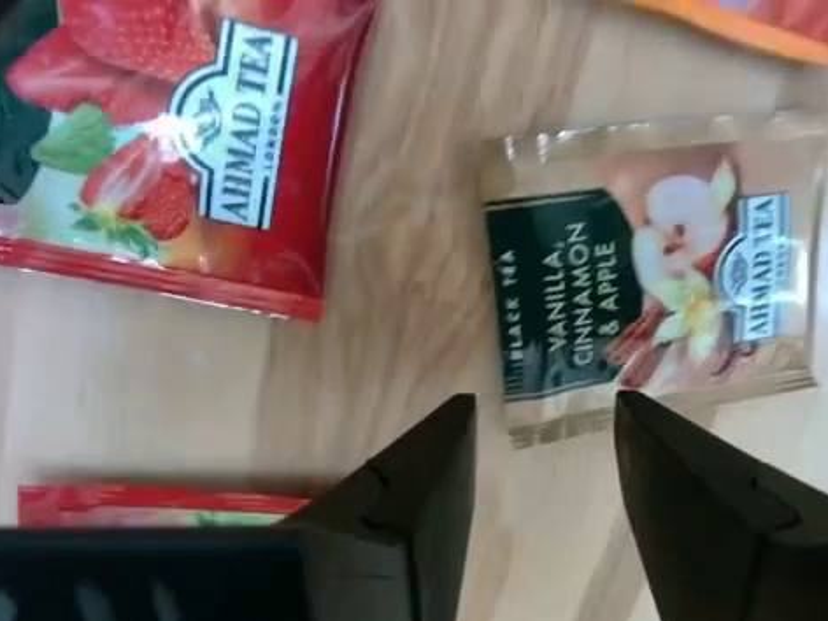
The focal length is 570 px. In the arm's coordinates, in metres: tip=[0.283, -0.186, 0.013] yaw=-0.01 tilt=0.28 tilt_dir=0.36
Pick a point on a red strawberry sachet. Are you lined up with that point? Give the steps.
Red strawberry sachet: at (141, 114)
Where the gripper would land: (517, 382)
Error right in the picture ≈ -0.069 m
Error up in the picture ≈ 0.055 m
Picture right, in the arm's axes = (cos(yaw), sin(yaw)) = (cos(-0.01), sin(-0.01)) = (1.000, -0.010)
Picture up, in the arm's axes = (-sin(yaw), cos(yaw)) = (0.010, 1.000)
Move = error right × picture right + error up × picture up = -0.069 × (1.000, -0.010) + 0.055 × (0.010, 1.000) = (-0.068, 0.056) m
Target = tip + move = (0.283, -0.186) + (-0.068, 0.056) = (0.215, -0.130) m
Distance to move = √((-0.068)² + 0.056²) = 0.088 m
Lined up (within 0.02 m)? 0.088 ≥ 0.02, so no
